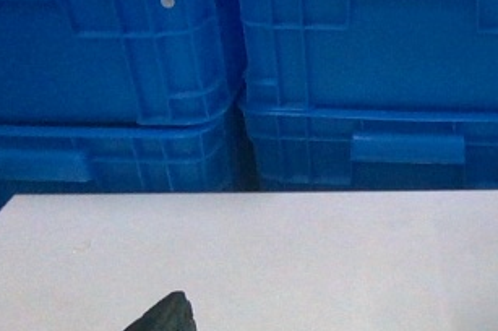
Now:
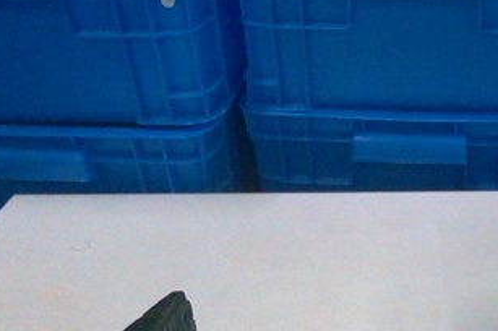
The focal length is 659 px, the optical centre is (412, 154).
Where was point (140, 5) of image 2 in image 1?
[140, 6]
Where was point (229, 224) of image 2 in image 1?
[229, 224]
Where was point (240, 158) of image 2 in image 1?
[240, 158]
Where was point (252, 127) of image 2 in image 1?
[251, 127]
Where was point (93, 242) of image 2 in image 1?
[93, 242]
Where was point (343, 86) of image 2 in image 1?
[341, 87]
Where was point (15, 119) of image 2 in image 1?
[15, 119]
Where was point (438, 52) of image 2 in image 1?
[437, 52]
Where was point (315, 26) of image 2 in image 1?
[314, 27]
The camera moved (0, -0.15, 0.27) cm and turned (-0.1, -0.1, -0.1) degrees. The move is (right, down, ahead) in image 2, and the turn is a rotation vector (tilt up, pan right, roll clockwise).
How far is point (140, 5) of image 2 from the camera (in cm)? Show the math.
Same point in image 1: (140, 6)
Lens distortion: small
Corrected for the turn = (140, 6) rotated by (0.1, 0.1, 0.1) degrees = (141, 4)
Shift in x = 141 − 140 = 1 px, too small to triangulate
Depth ≈ 50.2 cm
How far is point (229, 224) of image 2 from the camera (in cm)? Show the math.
Same point in image 1: (229, 224)
Lens distortion: small
Corrected for the turn = (229, 224) rotated by (0.1, 0.1, 0.1) degrees = (230, 222)
Shift in y = 222 − 224 = -2 px, too small to triangulate
Depth ≈ 53.4 cm
